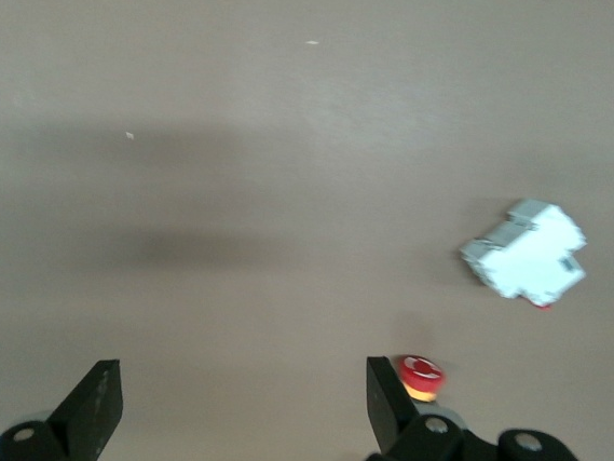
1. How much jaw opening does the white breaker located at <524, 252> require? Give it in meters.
0.081 m
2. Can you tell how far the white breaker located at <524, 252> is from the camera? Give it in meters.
0.330 m
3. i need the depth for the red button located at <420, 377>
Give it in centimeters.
35.8 cm
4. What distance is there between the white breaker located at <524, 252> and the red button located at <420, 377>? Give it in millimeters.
136 mm
